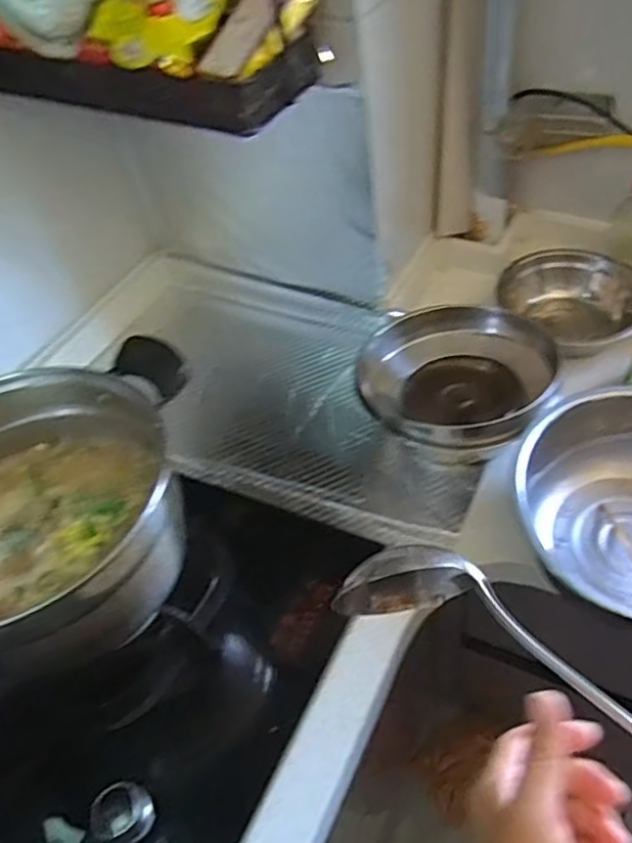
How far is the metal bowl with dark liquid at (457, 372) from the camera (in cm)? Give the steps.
Edge pixels: (353, 374), (559, 374)
Actual size ≈ 26.6 cm
Apparent size = 559 - 353 = 206 px
Focal length ≈ 660 px
Depth = focal length * actual size / apparent size = 660 * 26.6 / 206 = 85.2 cm
